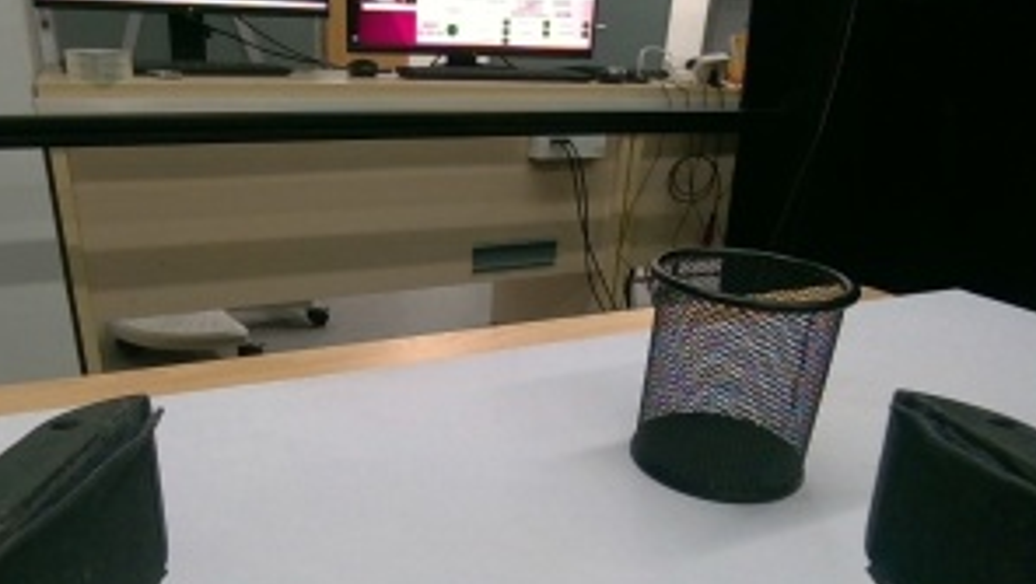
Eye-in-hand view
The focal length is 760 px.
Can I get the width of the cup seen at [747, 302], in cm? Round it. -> My estimate is 7 cm.
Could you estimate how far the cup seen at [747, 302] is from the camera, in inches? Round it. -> About 12 in.
